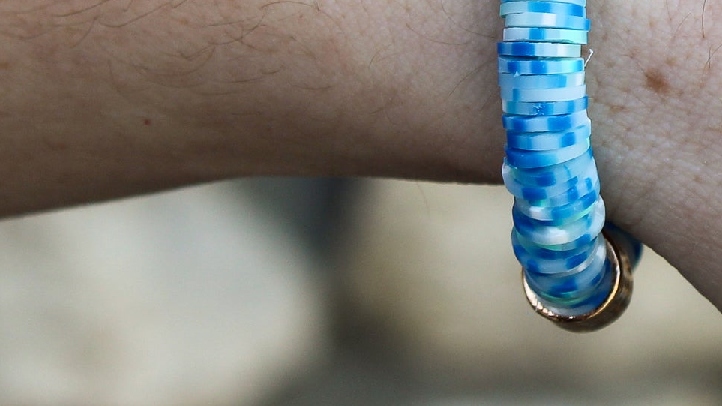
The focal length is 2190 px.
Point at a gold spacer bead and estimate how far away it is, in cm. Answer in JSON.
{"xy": [609, 302], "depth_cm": 23.1}
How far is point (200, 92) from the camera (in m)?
0.245
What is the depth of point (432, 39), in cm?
23.7
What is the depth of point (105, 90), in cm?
24.6
